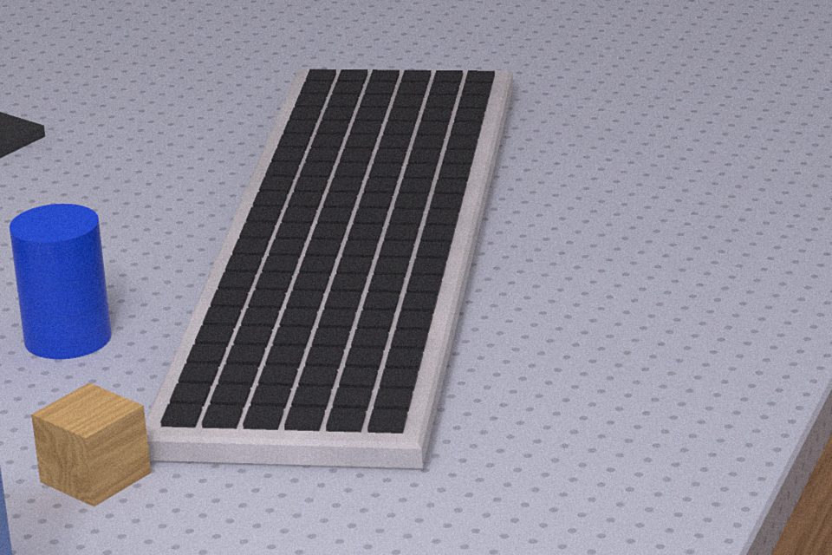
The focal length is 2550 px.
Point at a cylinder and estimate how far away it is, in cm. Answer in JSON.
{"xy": [61, 281], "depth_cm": 123.1}
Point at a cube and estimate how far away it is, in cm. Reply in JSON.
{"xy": [91, 444], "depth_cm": 111.6}
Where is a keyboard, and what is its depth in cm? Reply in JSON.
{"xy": [339, 277], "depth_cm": 127.9}
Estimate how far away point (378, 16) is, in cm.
164.3
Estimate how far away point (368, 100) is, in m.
1.478
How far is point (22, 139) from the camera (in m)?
1.480
